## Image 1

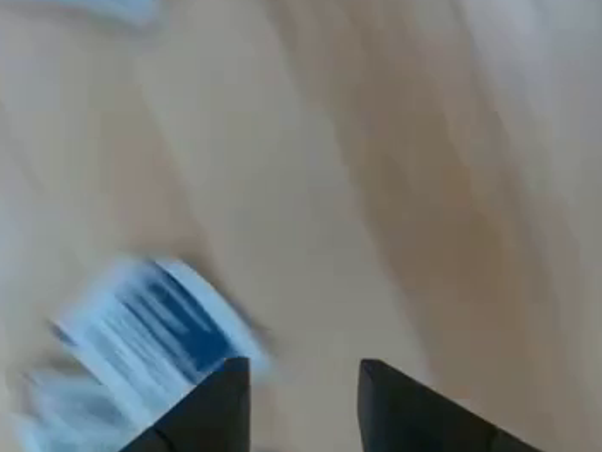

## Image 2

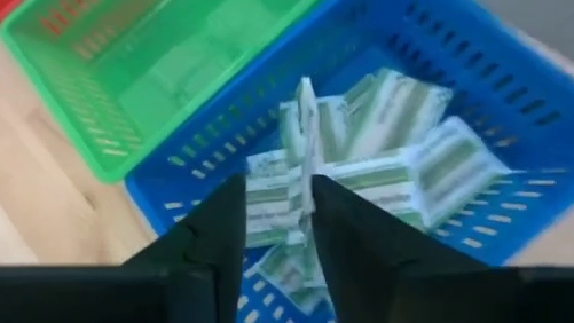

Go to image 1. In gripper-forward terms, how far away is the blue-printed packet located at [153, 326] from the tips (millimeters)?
roughly 54 mm

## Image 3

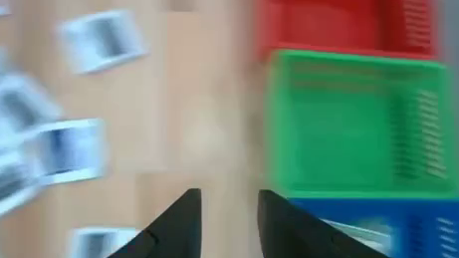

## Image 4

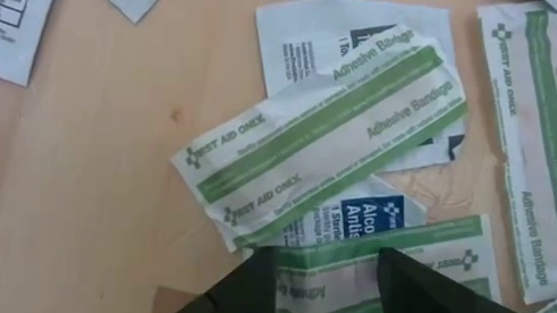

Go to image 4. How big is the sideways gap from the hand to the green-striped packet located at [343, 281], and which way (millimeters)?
4 mm right

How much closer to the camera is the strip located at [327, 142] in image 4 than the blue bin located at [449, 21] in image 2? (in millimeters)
42 mm

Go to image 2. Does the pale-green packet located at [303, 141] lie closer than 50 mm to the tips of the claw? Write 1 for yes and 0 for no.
0

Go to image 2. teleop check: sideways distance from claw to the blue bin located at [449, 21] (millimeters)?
74 mm right

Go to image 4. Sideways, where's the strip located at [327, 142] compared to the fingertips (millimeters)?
1 mm left

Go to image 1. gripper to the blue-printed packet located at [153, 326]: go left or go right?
left

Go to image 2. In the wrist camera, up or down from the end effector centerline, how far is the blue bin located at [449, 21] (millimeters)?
42 mm up

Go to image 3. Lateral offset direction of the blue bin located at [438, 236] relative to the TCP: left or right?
right

